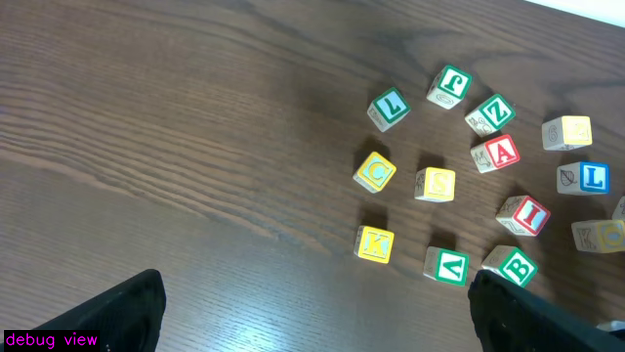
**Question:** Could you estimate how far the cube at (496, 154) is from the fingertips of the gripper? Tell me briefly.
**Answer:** Distance from the fingertips to the cube at (496, 154): 29.7 centimeters.

